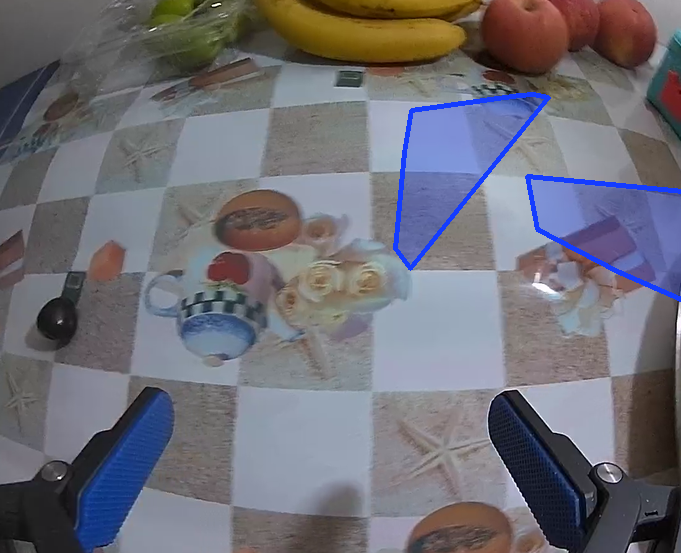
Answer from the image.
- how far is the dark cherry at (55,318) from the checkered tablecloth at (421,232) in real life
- Best guess: 218 millimeters.
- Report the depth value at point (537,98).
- Roughly 238 millimeters from the viewpoint.
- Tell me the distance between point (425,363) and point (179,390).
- Close to 126 millimeters.
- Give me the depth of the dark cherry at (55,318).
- 178 millimeters.
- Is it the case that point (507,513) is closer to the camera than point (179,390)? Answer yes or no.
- Yes
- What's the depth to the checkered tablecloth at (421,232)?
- 201 millimeters or so.
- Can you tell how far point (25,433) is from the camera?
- Somewhere near 169 millimeters.
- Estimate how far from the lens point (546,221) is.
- That's 199 millimeters.
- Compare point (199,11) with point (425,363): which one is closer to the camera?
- That would be point (425,363).
